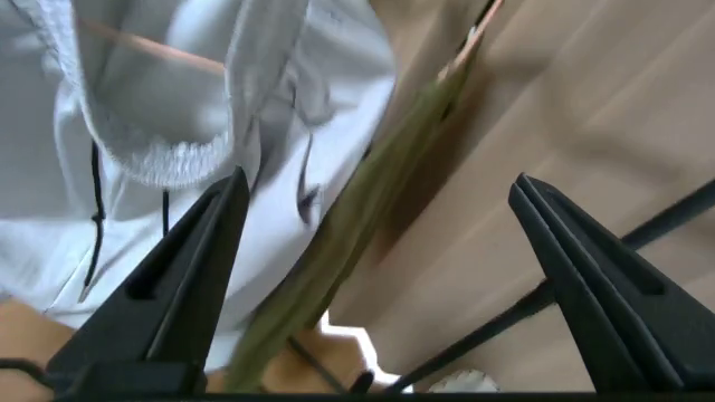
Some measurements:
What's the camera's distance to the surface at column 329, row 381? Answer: ~1.003 m
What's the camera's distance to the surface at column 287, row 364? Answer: ~0.991 m
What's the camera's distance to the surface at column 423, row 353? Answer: ~0.940 m
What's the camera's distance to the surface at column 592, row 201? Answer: ~0.640 m
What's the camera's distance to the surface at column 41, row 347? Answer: ~0.832 m
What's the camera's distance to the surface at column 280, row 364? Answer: ~1.000 m
